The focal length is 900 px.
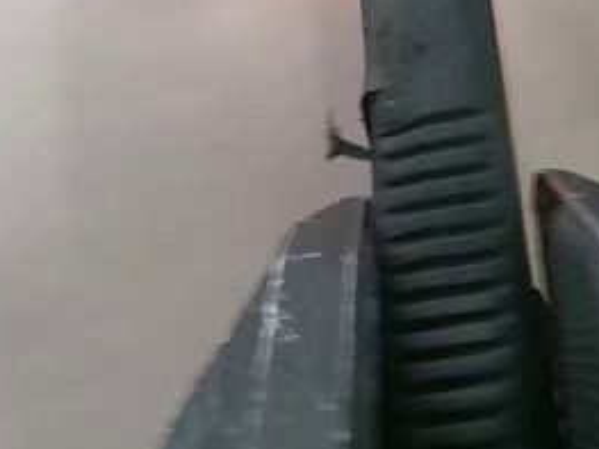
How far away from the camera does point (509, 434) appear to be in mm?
76

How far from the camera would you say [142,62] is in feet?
0.381

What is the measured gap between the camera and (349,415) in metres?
0.063

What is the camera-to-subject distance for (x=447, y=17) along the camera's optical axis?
92 mm

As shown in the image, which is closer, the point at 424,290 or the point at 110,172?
the point at 424,290

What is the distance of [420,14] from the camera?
0.092 metres

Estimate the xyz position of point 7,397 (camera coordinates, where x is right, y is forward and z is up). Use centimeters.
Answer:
(-3.1, 9.8, -1.8)

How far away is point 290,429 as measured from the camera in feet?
0.204

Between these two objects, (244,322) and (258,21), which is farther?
(258,21)

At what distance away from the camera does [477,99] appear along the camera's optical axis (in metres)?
0.089

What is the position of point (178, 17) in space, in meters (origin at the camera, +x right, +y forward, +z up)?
(-0.016, 0.119, 0.027)

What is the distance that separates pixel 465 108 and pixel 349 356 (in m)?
0.032

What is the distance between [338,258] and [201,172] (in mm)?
35

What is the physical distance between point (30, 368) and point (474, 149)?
0.053m

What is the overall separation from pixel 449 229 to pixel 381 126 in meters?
0.013

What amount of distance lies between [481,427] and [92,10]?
0.247 ft

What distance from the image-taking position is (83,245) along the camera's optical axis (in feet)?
0.347

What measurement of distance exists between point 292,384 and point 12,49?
70mm

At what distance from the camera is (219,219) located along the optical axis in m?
0.107

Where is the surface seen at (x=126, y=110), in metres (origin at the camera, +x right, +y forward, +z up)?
(-0.021, 0.113, 0.014)
